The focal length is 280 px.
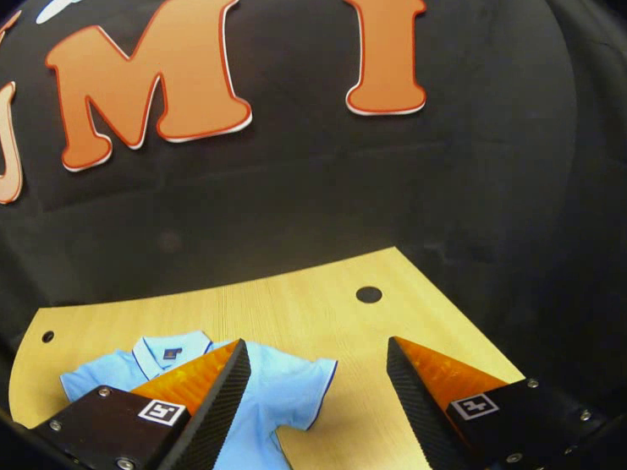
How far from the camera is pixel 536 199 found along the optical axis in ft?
1.456

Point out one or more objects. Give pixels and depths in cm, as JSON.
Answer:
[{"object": "shirt", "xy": [276, 396], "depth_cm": 33.8}, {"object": "worktop", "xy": [360, 338], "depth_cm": 43.9}]

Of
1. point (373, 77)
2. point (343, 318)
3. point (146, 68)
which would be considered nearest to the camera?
point (146, 68)

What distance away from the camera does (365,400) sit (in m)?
0.320

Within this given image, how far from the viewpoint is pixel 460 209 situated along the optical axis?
62.1cm

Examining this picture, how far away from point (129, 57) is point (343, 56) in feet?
1.161

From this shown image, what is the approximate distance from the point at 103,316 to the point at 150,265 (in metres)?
0.234

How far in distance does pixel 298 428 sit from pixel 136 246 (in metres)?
0.493

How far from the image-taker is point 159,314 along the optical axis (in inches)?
20.83

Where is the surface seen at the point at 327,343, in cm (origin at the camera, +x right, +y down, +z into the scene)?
(2.5, 21.4, 43.7)

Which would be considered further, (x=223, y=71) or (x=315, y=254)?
(x=315, y=254)

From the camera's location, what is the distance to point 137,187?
41.1cm

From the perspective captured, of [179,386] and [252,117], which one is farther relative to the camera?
[252,117]

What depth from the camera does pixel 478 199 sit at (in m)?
0.568

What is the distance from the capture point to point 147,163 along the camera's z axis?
1.283 feet

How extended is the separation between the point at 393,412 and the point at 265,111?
552mm

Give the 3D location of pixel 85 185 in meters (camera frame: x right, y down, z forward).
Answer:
(-0.432, -0.102, 0.370)

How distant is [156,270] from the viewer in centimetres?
53.9
